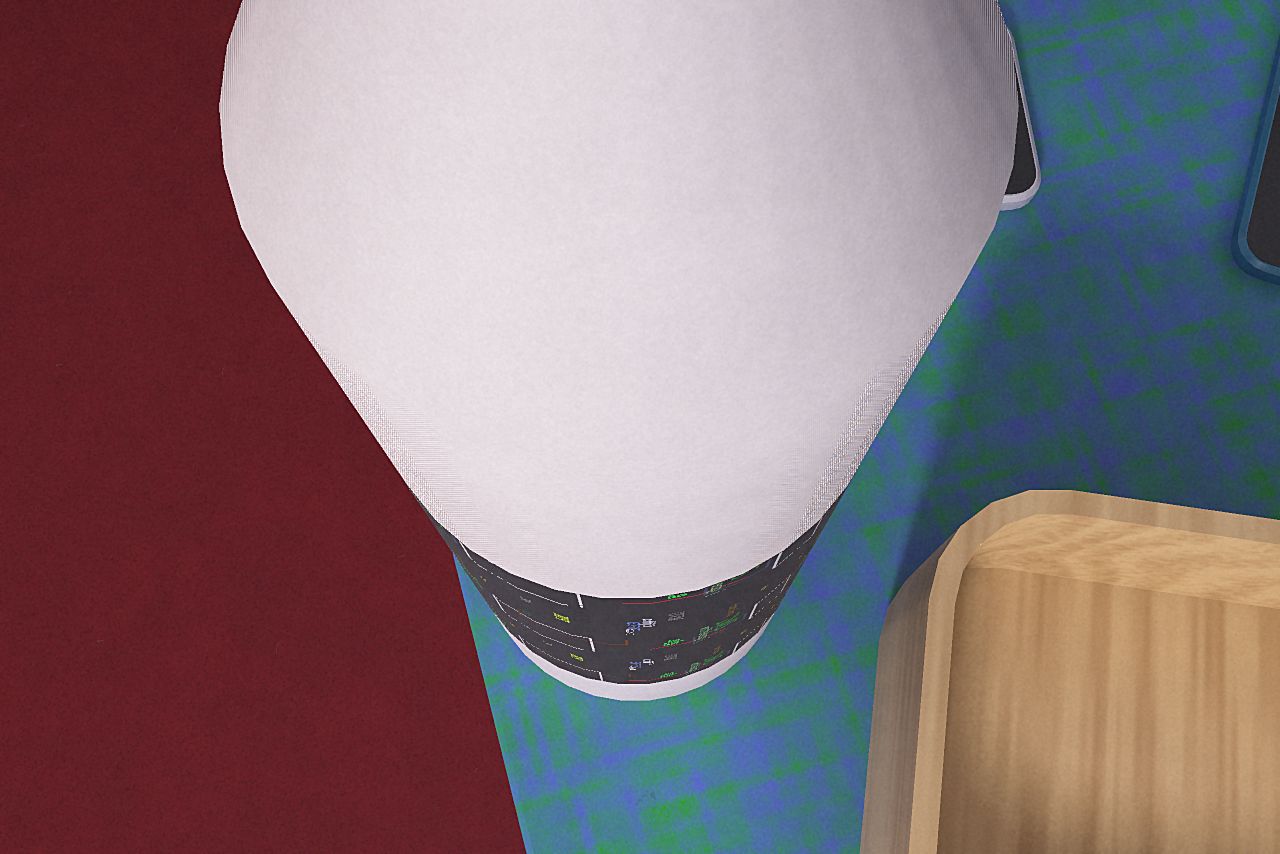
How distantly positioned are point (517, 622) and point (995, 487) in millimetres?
166

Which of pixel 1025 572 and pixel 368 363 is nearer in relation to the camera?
pixel 368 363

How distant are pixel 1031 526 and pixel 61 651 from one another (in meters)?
1.159

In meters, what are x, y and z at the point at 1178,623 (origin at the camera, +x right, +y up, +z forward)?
(0.151, -0.055, 0.346)

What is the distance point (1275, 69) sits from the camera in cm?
40.1

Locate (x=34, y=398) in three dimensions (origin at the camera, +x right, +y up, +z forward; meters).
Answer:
(-0.645, 0.030, 1.312)

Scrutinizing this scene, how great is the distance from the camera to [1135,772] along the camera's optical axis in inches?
13.13

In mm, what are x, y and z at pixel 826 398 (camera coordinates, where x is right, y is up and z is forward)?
(19, 3, 124)

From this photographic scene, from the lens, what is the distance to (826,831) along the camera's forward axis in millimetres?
332

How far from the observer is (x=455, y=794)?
46.55 inches

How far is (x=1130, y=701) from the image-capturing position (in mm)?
339

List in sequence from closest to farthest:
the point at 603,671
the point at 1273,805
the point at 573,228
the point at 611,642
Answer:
the point at 573,228 < the point at 611,642 < the point at 603,671 < the point at 1273,805

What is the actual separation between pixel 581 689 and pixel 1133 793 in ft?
0.497

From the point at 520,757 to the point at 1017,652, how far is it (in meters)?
0.141

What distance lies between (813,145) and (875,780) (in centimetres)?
25.2

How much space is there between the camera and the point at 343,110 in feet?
0.350

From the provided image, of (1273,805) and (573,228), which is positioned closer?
(573,228)

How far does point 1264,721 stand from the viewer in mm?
338

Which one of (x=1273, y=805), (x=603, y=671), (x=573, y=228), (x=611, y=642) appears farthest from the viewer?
(x=1273, y=805)

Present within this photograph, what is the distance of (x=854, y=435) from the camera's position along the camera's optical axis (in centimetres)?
15.0

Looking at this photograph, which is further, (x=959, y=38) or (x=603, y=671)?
(x=603, y=671)

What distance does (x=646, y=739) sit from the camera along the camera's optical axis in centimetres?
34.0

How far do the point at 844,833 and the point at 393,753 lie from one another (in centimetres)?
93.5
